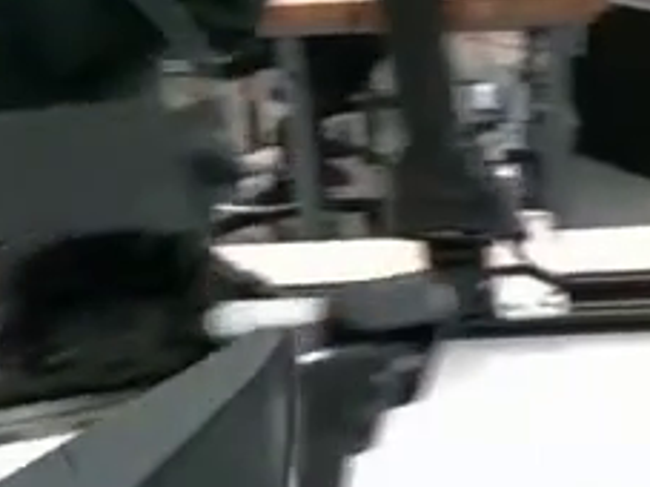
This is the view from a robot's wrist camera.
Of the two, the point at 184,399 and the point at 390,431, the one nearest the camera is the point at 184,399.
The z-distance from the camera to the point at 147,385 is 25.8 cm.
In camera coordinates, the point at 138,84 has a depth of 28.9 cm.
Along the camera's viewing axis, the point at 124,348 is 25.2 cm out.
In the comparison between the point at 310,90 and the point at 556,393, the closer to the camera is the point at 556,393.
